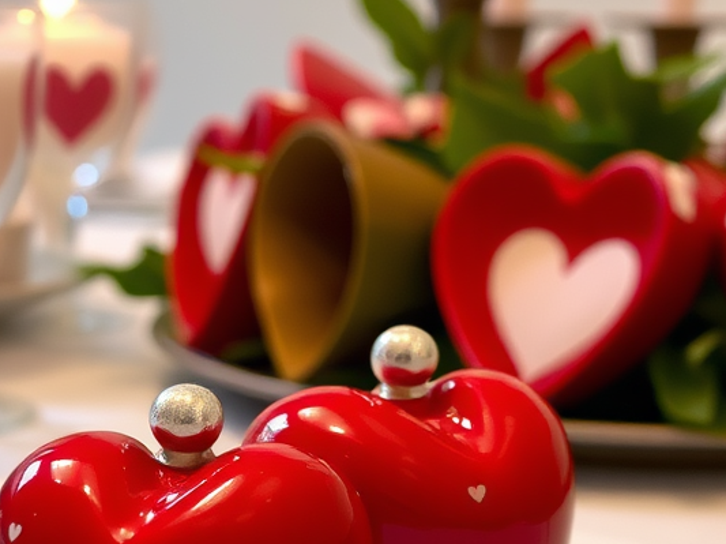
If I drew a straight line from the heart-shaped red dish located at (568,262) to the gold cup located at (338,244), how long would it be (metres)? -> ~0.088 metres
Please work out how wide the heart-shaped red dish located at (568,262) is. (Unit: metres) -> ~0.084 metres
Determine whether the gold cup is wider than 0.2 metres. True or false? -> false
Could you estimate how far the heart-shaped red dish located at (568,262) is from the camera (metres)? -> ~0.713 metres
